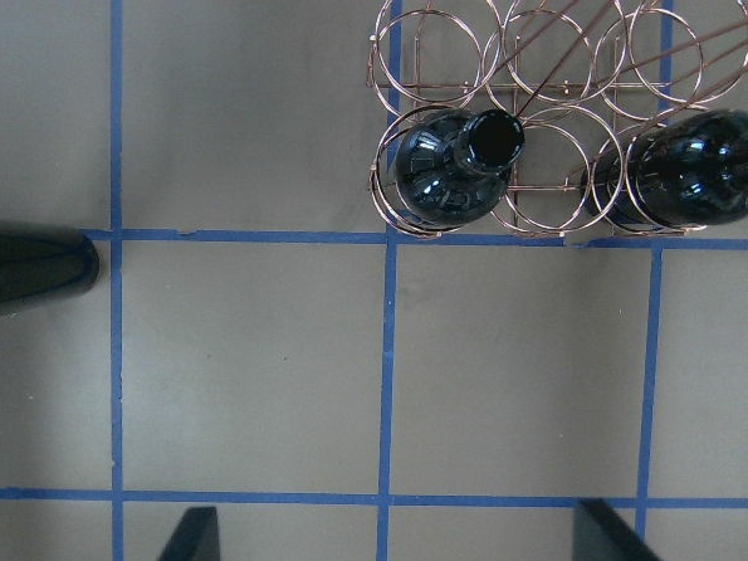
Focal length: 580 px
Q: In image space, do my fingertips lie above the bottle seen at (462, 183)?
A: No.
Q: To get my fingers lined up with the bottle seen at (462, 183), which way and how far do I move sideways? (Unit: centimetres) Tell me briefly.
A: Something like 5.2 cm right.
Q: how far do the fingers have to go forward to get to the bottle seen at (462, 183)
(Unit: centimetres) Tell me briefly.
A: Still 18.0 cm.
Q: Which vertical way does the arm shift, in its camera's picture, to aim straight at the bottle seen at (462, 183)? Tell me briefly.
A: Up from the camera's view.
